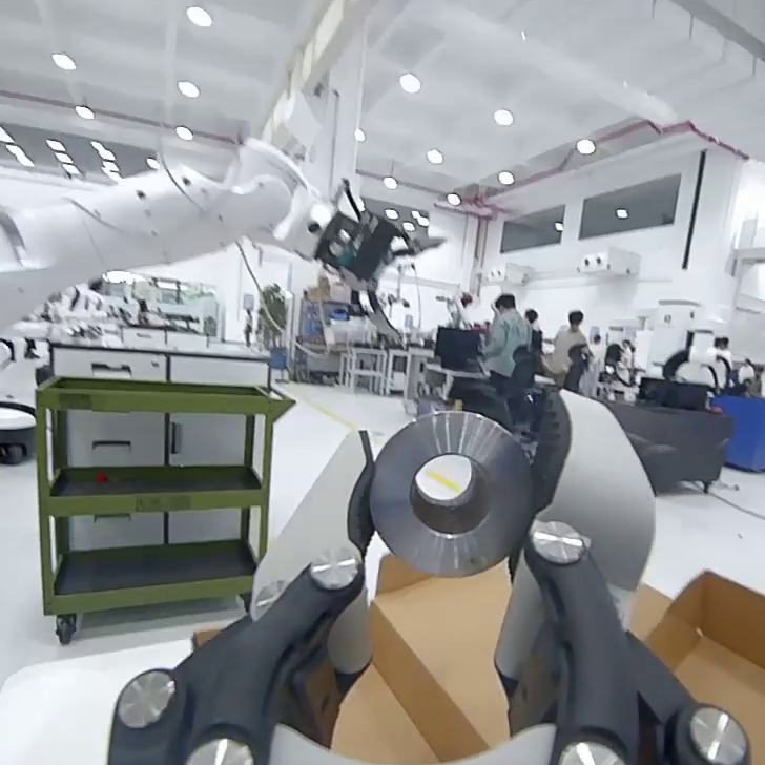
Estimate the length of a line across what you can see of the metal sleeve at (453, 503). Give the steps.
True size ≈ 3.8 cm
Edge pixels: (432, 415), (471, 575)
Size in the image = √((471 - 432)² + (575 - 415)²) = 165 px
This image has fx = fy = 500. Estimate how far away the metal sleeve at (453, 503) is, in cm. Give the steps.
Distance from the camera = focal length × true size / size in the image = 500 × 3.8 / 165 = 11.5 cm
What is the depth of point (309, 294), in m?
6.102
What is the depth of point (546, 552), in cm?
8.9
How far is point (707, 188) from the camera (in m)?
5.804
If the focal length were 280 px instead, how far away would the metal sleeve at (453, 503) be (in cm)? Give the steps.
Distance from the camera = focal length × true size / size in the image = 280 × 3.8 / 165 = 6.4 cm
